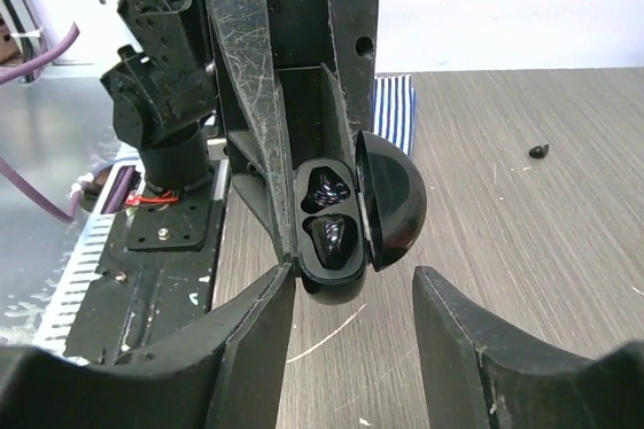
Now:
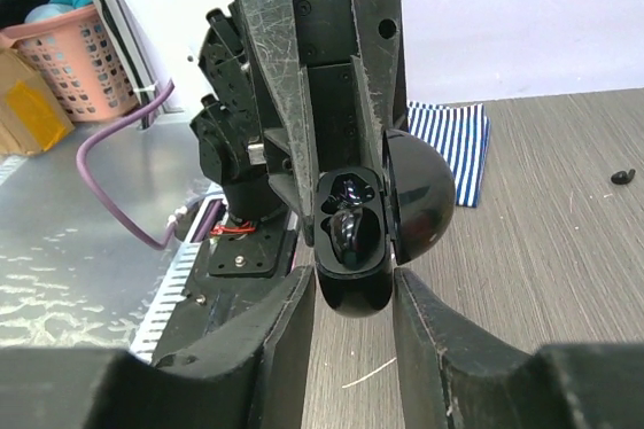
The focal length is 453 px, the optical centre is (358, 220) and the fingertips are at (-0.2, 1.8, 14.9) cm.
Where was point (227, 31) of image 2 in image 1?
out of view
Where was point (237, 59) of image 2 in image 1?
[175, 12]
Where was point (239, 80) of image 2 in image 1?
[176, 37]
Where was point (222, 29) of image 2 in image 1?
out of view
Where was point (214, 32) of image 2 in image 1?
out of view
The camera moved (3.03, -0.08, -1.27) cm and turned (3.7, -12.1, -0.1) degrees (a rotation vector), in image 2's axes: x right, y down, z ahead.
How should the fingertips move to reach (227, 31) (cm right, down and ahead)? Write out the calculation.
Match in image 1: out of view, so can't triangulate
Depth by eye: about 31.0 cm
Right of the camera: about -9.1 cm
Down from the camera: about -13.1 cm
From the fingertips = (right, down, depth) - fingertips = (-9.1, -13.1, 31.0) - (-0.2, 1.8, 14.9) = (-8.9, -14.9, 16.1) cm
Between the fingers? no
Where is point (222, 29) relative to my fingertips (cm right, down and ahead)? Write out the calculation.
Match in image 1: out of view, so can't triangulate
Depth by eye: about 30.9 cm
Right of the camera: about -9.4 cm
Down from the camera: about -13.2 cm
From the fingertips = (right, down, depth) - fingertips = (-9.4, -13.2, 30.9) - (-0.2, 1.8, 14.9) = (-9.2, -15.0, 16.0) cm
Between the fingers? no
